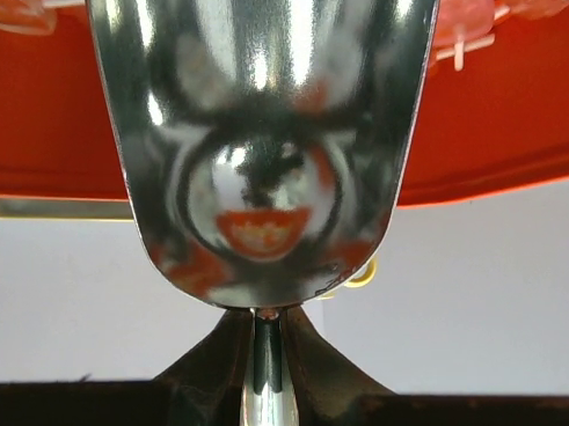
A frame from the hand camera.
Input: Tell me: point (538,374) or point (396,5), which is nearer the camera?
Output: Looks like point (396,5).
Input: Tell me which of point (275,38) and point (556,381) sits nearer to the lens.
Output: Pretty sure it's point (275,38).
Input: Checking: how far is point (365,386) from my camera right now? (Unit: centimeters) No need to be exact.
Output: That's 8 centimetres.
Input: What's the range from the camera to point (304,98)? (Unit: centimeters) No need to be exact.
Output: Its depth is about 10 centimetres.
Input: What's the z-distance of point (365,100) from the camera? (Unit: centimeters) No need to be exact.
Output: Point (365,100) sits about 10 centimetres away.
Input: How far is point (396,5) located from point (538,374)? (Unit: centimeters) No need to be exact.
Output: That's roughly 50 centimetres.
Input: Could you work out the distance between point (365,386) and point (275,38)? (Unit: centimeters) No need to be exact.
Output: About 7 centimetres.
